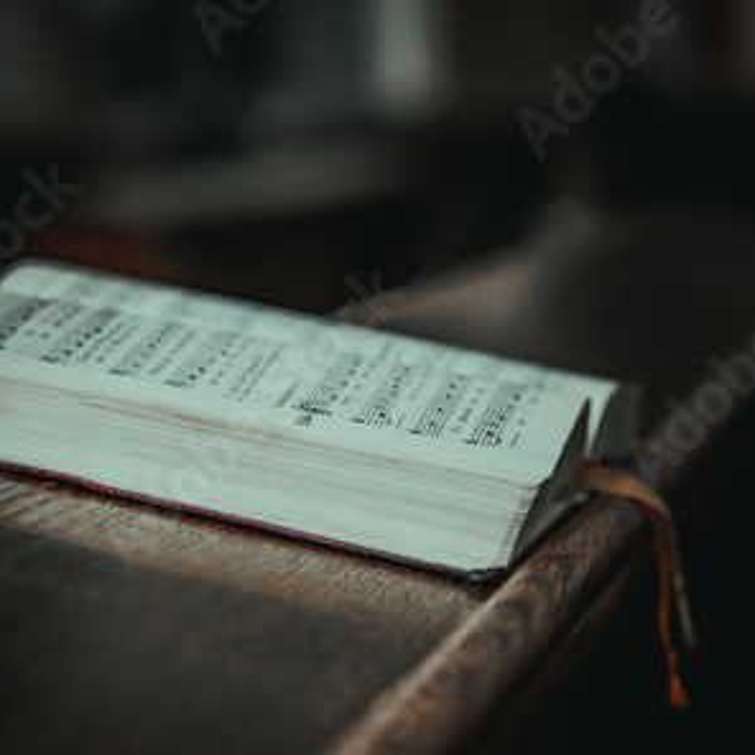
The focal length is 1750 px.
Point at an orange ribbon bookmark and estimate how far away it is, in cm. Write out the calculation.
Location: (661, 554)
Endpoints: (618, 468), (689, 705)
Size in pixels = √((689 − 618)² + (705 − 468)²) = 247 px
Physical size ≈ 5.2 cm
Distance = focal length × physical size / size in pixels = 1750 × 5.2 / 247 = 36.8 cm
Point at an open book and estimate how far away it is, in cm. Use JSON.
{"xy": [235, 414], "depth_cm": 34.5}
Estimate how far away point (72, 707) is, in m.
0.282
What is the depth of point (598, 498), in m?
0.367
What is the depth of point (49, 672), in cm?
29.0
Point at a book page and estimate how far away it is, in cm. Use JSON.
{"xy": [251, 360], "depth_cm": 36.5}
